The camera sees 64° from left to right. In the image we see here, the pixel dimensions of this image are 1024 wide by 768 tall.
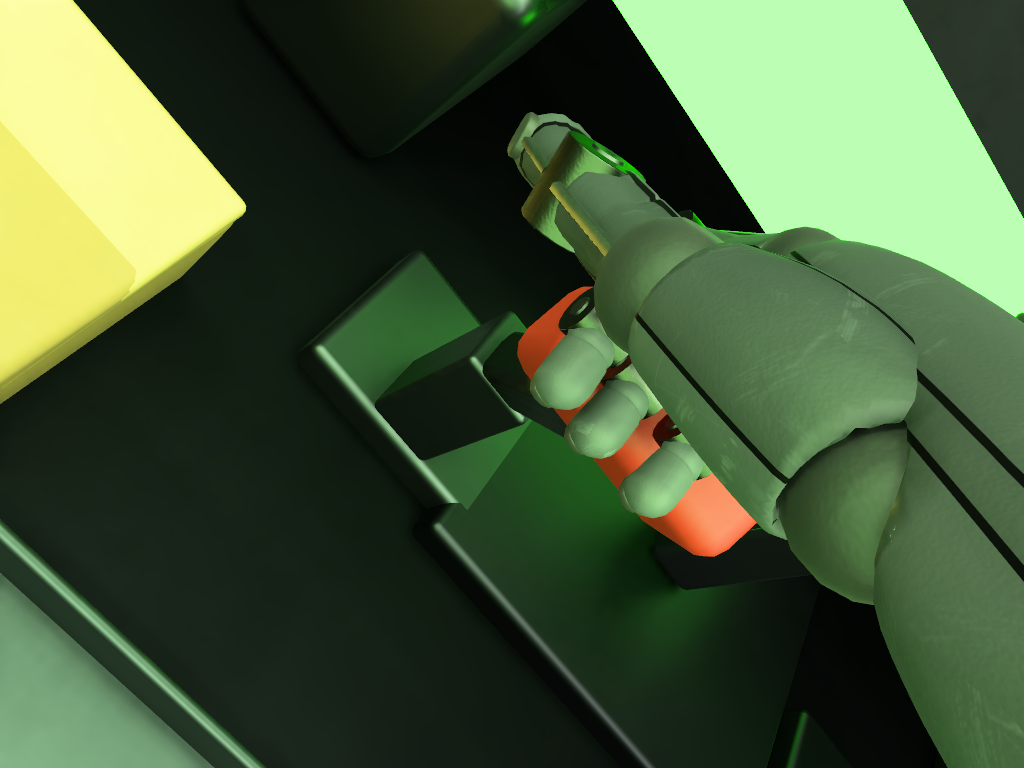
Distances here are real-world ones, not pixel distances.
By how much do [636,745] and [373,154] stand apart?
1.076ft

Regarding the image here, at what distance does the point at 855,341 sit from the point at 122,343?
1.014 ft

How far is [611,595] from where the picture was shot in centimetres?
43.3

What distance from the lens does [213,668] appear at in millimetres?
314

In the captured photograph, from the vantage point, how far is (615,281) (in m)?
0.10

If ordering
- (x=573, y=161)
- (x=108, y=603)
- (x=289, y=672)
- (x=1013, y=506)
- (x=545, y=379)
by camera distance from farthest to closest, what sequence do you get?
(x=289, y=672) → (x=108, y=603) → (x=545, y=379) → (x=573, y=161) → (x=1013, y=506)

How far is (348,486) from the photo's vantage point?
374 mm

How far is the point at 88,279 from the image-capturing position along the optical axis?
0.869 ft

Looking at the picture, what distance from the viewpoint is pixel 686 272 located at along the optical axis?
0.10 metres

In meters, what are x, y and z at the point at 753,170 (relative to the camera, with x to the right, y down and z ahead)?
(0.110, -0.097, 0.375)

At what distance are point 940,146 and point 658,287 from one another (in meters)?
0.32

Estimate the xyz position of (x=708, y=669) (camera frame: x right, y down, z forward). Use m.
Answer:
(0.111, 0.162, 0.467)

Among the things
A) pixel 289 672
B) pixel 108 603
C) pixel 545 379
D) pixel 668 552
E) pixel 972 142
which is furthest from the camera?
pixel 668 552

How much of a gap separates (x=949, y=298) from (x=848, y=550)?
31 millimetres

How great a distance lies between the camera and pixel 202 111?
0.38 m

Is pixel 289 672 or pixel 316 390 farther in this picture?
pixel 316 390

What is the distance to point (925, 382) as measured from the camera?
7.7 cm

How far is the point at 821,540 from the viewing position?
0.253ft

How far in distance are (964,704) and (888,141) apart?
33.4cm

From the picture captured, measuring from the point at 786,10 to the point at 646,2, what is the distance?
58mm

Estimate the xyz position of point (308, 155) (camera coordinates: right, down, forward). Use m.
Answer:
(-0.102, -0.114, 0.412)

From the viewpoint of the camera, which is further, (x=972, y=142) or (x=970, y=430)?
(x=972, y=142)

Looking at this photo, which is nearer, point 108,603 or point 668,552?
point 108,603
